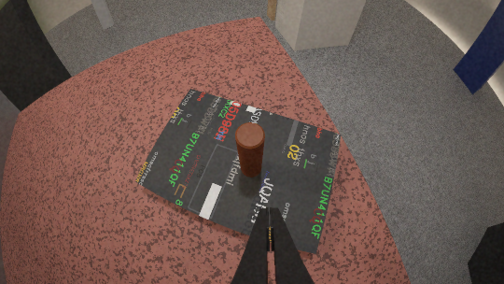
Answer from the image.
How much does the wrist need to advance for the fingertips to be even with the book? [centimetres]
10.0

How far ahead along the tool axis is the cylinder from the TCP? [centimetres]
4.2

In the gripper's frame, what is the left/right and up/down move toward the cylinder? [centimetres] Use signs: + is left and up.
[+1.4, +3.7]

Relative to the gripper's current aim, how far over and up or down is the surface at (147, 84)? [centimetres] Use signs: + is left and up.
[+22.5, +11.9]

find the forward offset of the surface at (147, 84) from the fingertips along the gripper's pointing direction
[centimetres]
21.8

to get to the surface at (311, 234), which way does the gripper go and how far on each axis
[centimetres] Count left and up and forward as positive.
[-4.6, -6.7, +6.9]

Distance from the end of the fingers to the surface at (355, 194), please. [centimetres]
17.7

